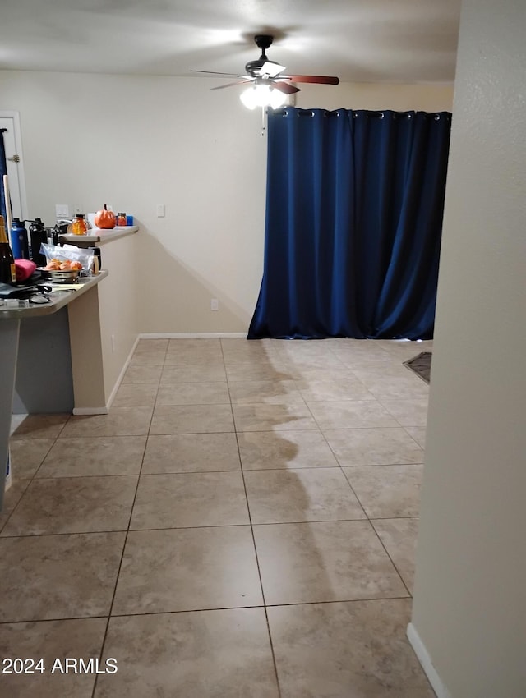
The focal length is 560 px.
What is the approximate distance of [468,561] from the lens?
1282 mm

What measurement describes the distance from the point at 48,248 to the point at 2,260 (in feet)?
2.13

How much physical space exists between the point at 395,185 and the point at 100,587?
445cm

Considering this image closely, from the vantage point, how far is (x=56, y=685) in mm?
1473

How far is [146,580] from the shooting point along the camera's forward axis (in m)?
1.87

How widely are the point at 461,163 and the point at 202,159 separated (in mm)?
4103

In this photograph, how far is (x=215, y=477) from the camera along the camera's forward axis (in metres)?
2.60

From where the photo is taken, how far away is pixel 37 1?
3.06m

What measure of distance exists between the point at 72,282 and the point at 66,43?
7.11 feet

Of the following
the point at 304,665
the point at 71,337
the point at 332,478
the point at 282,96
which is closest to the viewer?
the point at 304,665

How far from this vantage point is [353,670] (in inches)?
60.0

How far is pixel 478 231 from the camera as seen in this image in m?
1.21

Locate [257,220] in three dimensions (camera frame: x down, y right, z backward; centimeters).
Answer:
(-121, -5, -523)

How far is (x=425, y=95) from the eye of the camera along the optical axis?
5113 millimetres

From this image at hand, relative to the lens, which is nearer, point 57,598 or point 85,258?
point 57,598

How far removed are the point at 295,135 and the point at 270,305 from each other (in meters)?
1.55

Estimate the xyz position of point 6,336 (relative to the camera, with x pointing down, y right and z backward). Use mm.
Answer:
(-49, -985, -2143)

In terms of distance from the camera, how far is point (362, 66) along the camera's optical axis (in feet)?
14.7

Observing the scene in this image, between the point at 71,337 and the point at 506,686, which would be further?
the point at 71,337

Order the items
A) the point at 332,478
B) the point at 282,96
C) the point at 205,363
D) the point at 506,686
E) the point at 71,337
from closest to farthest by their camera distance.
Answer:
the point at 506,686 < the point at 332,478 < the point at 71,337 < the point at 282,96 < the point at 205,363

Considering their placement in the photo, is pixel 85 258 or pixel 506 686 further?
pixel 85 258

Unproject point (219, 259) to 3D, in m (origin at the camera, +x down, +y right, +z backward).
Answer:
(-0.85, -0.41, -5.29)

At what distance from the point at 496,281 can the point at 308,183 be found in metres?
4.20
